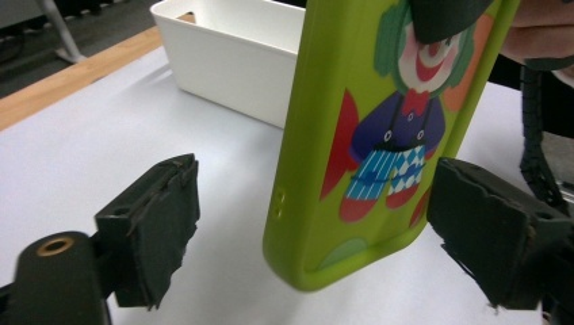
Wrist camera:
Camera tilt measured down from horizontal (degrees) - 48 degrees
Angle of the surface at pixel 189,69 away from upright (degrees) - 2 degrees
